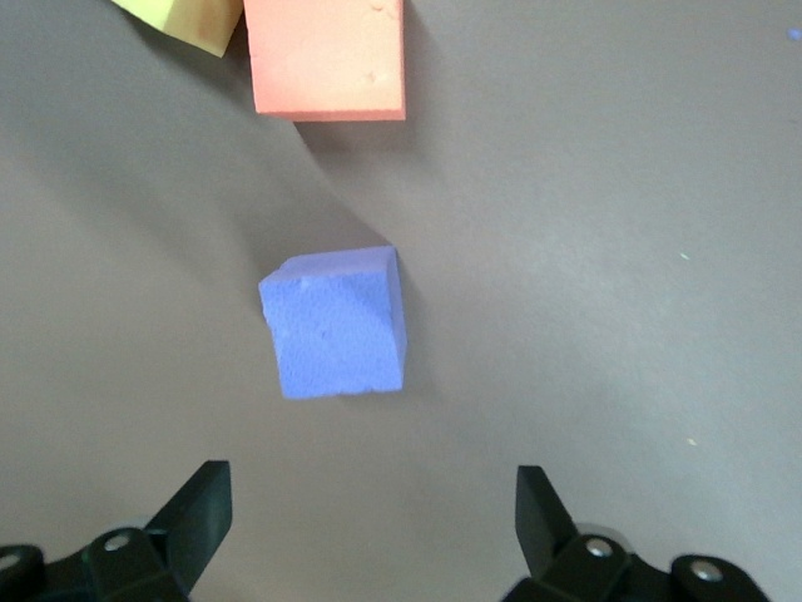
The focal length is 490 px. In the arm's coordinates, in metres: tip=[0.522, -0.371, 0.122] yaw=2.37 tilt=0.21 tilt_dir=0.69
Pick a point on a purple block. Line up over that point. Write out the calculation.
Purple block: pixel (332, 306)
Going straight down, the gripper lands at: (386, 395)
Gap right in the image ≈ -0.022 m
Gap up in the image ≈ 0.044 m
Image right, in the arm's axes = (cos(yaw), sin(yaw)) = (cos(2.37), sin(2.37)) = (-0.717, 0.697)
Image up, in the arm's axes = (-sin(yaw), cos(yaw)) = (-0.697, -0.717)
Move = gap right · image right + gap up · image up = -0.022 · (-0.717, 0.697) + 0.044 · (-0.697, -0.717) = (-0.015, -0.047) m
Target = tip + move = (0.522, -0.371) + (-0.015, -0.047) = (0.507, -0.418) m
Distance to move = √((-0.015)² + (-0.047)²) = 0.049 m
Already lined up (within 0.02 m)? 0.049 ≥ 0.02, so no
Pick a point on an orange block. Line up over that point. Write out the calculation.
Orange block: pixel (327, 57)
Going straight down, the gripper lands at: (386, 395)
Gap right in the image ≈ -0.017 m
Gap up in the image ≈ 0.145 m
Image right, in the arm's axes = (cos(yaw), sin(yaw)) = (cos(2.37), sin(2.37)) = (-0.717, 0.697)
Image up, in the arm's axes = (-sin(yaw), cos(yaw)) = (-0.697, -0.717)
Move = gap right · image right + gap up · image up = -0.017 · (-0.717, 0.697) + 0.145 · (-0.697, -0.717) = (-0.089, -0.116) m
Target = tip + move = (0.522, -0.371) + (-0.089, -0.116) = (0.433, -0.487) m
Distance to move = √((-0.089)² + (-0.116)²) = 0.146 m
Already lined up (within 0.02 m)? 0.146 ≥ 0.02, so no
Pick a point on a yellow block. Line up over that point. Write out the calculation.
Yellow block: pixel (204, 24)
Going straight down, the gripper lands at: (386, 395)
Gap right in the image ≈ -0.074 m
Gap up in the image ≈ 0.165 m
Image right, in the arm's axes = (cos(yaw), sin(yaw)) = (cos(2.37), sin(2.37)) = (-0.717, 0.697)
Image up, in the arm's axes = (-sin(yaw), cos(yaw)) = (-0.697, -0.717)
Move = gap right · image right + gap up · image up = -0.074 · (-0.717, 0.697) + 0.165 · (-0.697, -0.717) = (-0.062, -0.170) m
Target = tip + move = (0.522, -0.371) + (-0.062, -0.170) = (0.460, -0.541) m
Distance to move = √((-0.062)² + (-0.170)²) = 0.181 m
Already lined up (within 0.02 m)? 0.181 ≥ 0.02, so no
